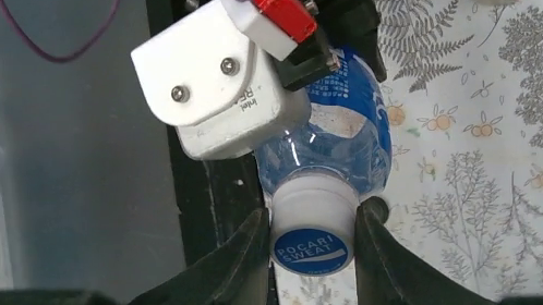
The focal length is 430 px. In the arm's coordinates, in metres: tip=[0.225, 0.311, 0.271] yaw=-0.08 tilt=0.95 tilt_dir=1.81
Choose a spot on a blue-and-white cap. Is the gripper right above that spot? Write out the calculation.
Blue-and-white cap: at (311, 236)
Spot straight below the gripper: (314, 217)
Offset right in the image ≈ 0.003 m
Offset up in the image ≈ -0.005 m
Image right, in the arm's axes = (cos(yaw), sin(yaw)) = (cos(-0.08), sin(-0.08)) = (0.997, -0.080)
Image up, in the arm's axes = (-sin(yaw), cos(yaw)) = (0.080, 0.997)
Move = offset right × image right + offset up × image up = 0.003 × (0.997, -0.080) + (-0.005) × (0.080, 0.997) = (0.003, -0.005) m
Target = tip + move = (0.225, 0.311) + (0.003, -0.005) = (0.228, 0.306) m
Distance to move = √(0.003² + (-0.005)²) = 0.006 m
Lined up (within 0.02 m)? 0.006 < 0.02, so yes
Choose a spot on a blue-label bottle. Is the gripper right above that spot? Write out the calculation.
Blue-label bottle: at (335, 131)
Spot straight below the gripper: (314, 217)
Offset right in the image ≈ 0.004 m
Offset up in the image ≈ 0.030 m
Image right, in the arm's axes = (cos(yaw), sin(yaw)) = (cos(-0.08), sin(-0.08)) = (0.997, -0.080)
Image up, in the arm's axes = (-sin(yaw), cos(yaw)) = (0.080, 0.997)
Move = offset right × image right + offset up × image up = 0.004 × (0.997, -0.080) + 0.030 × (0.080, 0.997) = (0.006, 0.030) m
Target = tip + move = (0.225, 0.311) + (0.006, 0.030) = (0.231, 0.341) m
Distance to move = √(0.006² + 0.030²) = 0.031 m
Lined up (within 0.02 m)? 0.031 ≥ 0.02, so no
